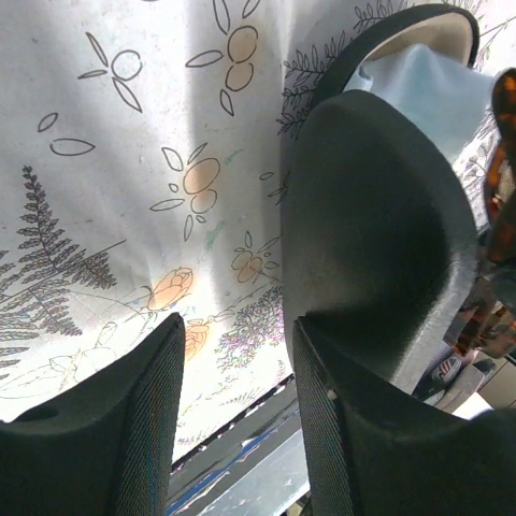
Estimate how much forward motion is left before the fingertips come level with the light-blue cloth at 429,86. Roughly 2.1 inches
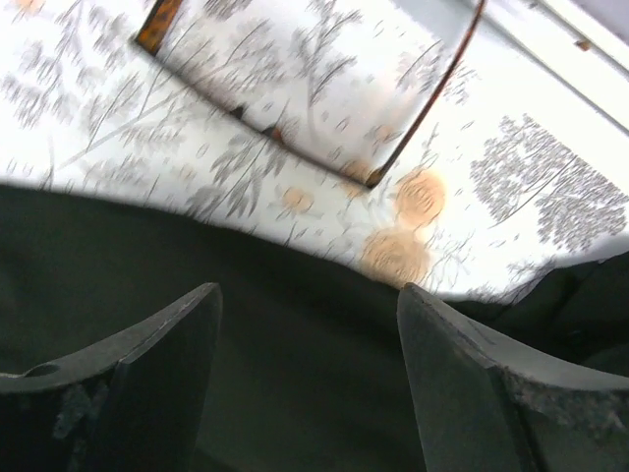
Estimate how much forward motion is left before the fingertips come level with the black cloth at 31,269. Roughly 3.1 inches
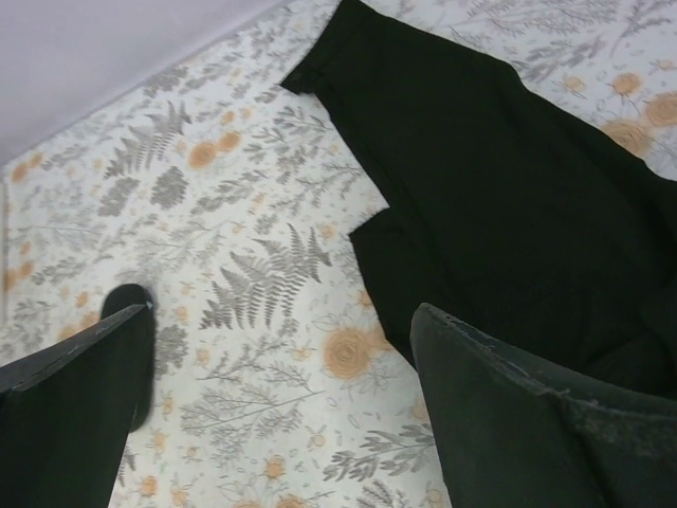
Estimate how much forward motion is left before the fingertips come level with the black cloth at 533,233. Roughly 5.8 inches
